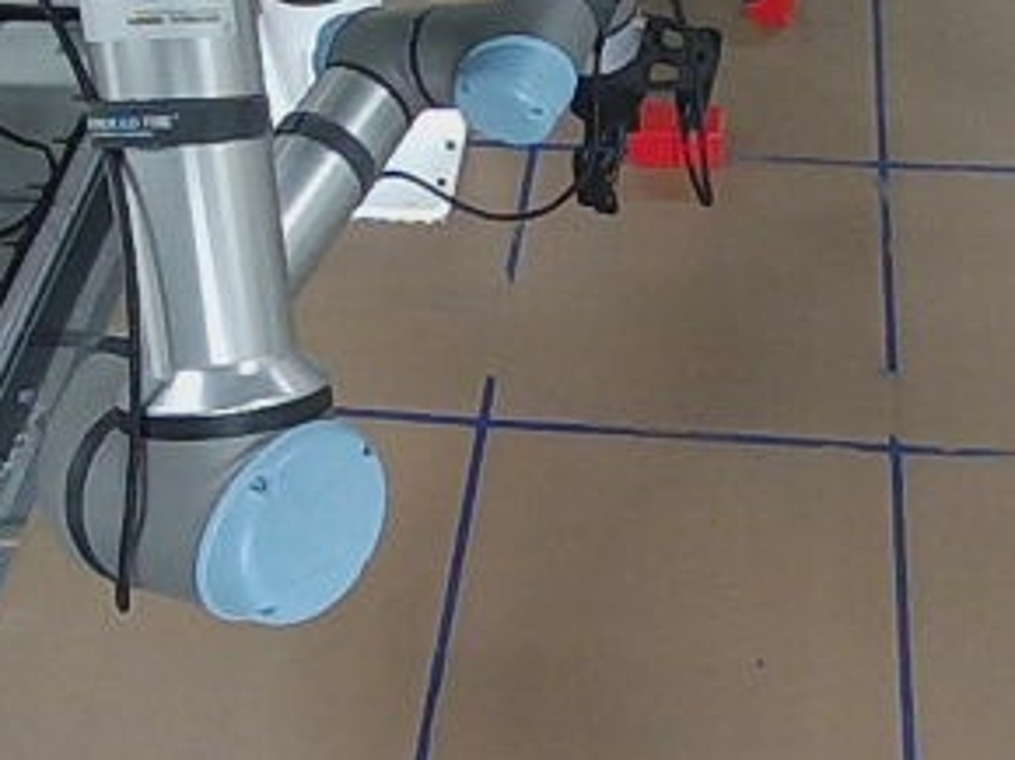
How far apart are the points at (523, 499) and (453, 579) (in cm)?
10.4
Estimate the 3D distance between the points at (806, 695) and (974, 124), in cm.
75.8
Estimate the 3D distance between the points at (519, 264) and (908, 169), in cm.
45.6
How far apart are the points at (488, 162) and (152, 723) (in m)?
0.715
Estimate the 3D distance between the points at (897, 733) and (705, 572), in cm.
21.9
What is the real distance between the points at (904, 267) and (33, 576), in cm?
90.4
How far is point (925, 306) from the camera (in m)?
1.344
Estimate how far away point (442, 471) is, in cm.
122.0
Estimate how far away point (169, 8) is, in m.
0.623
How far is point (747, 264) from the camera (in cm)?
137.7
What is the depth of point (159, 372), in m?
0.682
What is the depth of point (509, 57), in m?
0.875
